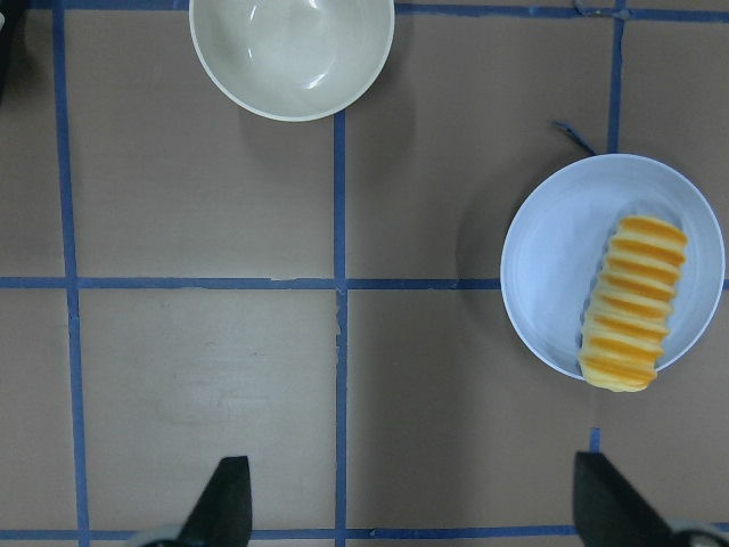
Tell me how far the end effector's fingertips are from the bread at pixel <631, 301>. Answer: 13.6 inches
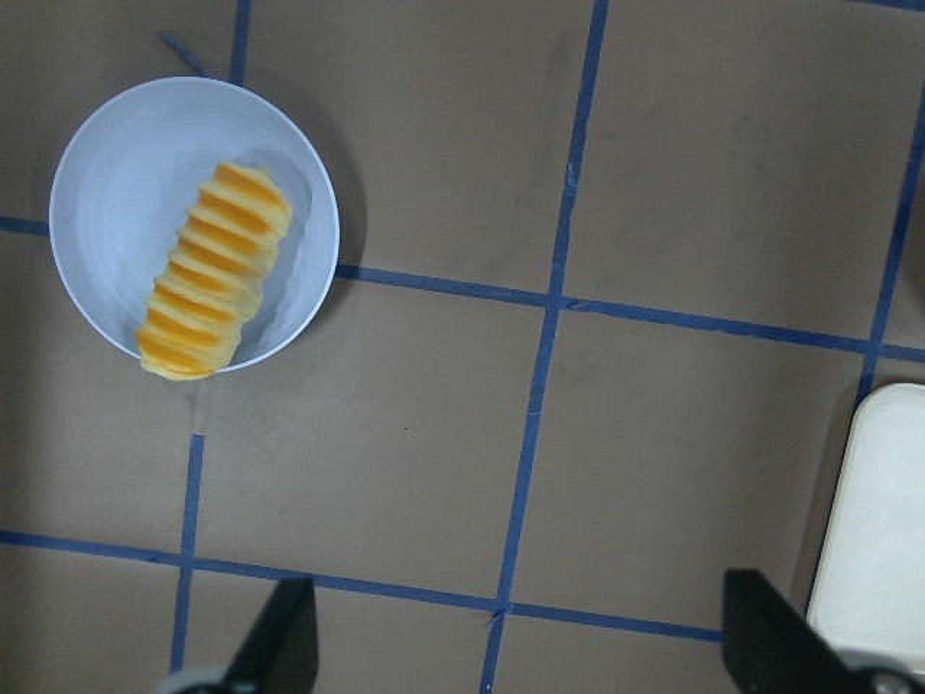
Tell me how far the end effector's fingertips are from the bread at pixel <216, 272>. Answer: 13.5 inches
